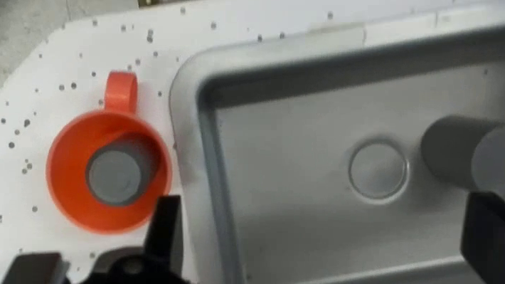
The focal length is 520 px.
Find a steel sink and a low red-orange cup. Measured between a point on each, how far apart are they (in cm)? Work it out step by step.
Steel sink: at (202, 67), depth ≈ 27.3 cm
Low red-orange cup: at (72, 199), depth ≈ 24.5 cm
Gap in the image plane ≈ 8.9 cm
Depth gap = 27.3 - 24.5 = 2.8 cm
Straight-line distance = √(gap in the image plane² + depth gap²) = √(8.9² + 2.8²) = 9.3 cm
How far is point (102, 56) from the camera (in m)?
0.273
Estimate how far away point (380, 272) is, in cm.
35.7
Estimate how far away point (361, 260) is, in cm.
35.7
